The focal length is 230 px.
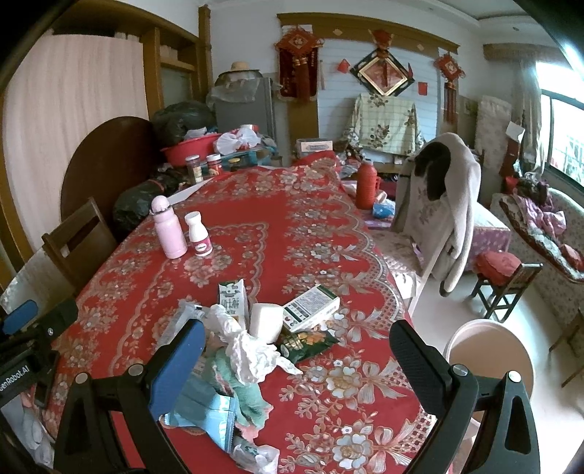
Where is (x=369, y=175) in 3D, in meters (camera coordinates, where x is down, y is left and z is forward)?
(-0.500, -0.451, 1.231)

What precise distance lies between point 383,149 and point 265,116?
1610 mm

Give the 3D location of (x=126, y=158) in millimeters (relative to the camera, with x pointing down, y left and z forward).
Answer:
(-660, 1089, 1059)

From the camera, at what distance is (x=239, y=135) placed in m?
1.259

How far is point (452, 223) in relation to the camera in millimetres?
631

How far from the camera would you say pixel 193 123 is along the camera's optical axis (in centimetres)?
116.8

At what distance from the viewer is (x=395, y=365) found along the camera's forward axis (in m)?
0.281

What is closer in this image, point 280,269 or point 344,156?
point 280,269

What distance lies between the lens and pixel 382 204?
51.93 inches

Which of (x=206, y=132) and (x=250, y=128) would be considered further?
(x=250, y=128)

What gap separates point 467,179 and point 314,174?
586 millimetres

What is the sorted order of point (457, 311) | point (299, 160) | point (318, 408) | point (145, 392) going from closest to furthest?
point (145, 392)
point (318, 408)
point (299, 160)
point (457, 311)

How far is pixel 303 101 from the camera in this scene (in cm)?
221.9

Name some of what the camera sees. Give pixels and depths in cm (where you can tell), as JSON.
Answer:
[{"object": "dark snack bag", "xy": [308, 343], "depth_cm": 30.6}, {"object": "flat box", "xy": [310, 306], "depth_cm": 35.6}, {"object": "carton", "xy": [231, 297], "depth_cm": 36.5}, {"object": "draped chair", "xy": [438, 204], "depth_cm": 72.7}, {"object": "round pale bin", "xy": [489, 356]}]

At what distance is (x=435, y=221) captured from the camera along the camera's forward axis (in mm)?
753

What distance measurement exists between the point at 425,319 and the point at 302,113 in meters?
2.528

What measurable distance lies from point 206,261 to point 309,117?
2.555 m

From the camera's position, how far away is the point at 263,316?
1.017 feet
